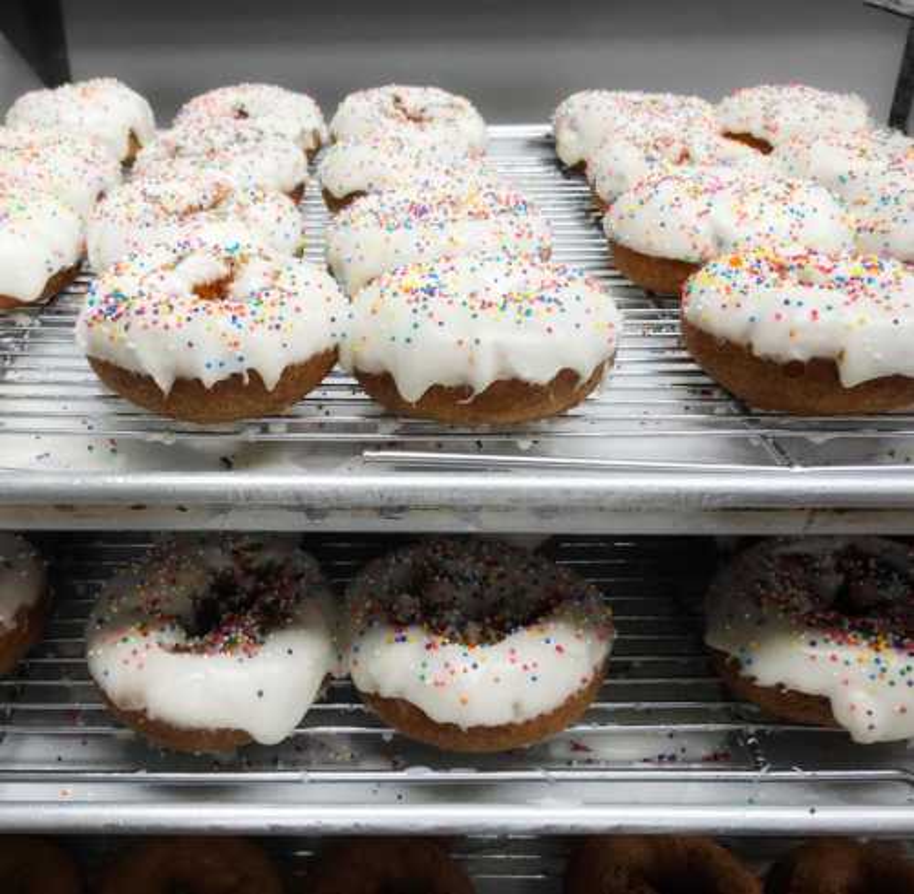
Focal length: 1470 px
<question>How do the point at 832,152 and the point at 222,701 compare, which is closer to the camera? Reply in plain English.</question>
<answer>The point at 222,701 is closer to the camera.</answer>
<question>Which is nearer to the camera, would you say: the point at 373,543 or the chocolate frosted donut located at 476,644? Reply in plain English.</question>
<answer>The chocolate frosted donut located at 476,644 is closer to the camera.</answer>
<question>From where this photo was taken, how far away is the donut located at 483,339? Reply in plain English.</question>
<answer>That's 47.2 cm.</answer>
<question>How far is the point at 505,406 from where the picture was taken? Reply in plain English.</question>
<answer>47.8 cm from the camera.</answer>
